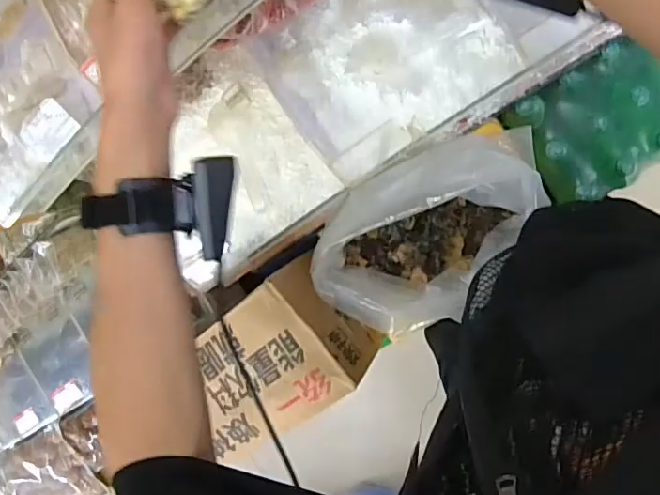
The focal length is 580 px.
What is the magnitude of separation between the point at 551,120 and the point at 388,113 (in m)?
0.267

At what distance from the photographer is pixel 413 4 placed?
0.716 m

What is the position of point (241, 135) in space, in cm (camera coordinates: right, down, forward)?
(-12.8, -15.9, 80.9)

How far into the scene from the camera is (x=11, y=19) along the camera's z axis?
51.8 centimetres

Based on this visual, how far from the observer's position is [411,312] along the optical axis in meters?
0.769

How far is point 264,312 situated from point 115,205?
17.20 inches

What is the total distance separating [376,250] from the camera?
2.842 feet

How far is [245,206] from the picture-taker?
79.4cm

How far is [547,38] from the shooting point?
647mm

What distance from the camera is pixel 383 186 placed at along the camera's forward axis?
748mm

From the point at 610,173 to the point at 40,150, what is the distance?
0.776 m

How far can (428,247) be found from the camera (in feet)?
2.604

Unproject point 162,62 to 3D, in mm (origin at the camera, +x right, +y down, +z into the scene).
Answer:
(-114, -123, 362)

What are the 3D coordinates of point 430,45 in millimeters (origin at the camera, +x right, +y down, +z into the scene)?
(124, -257, 696)

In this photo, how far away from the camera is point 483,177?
27.19 inches
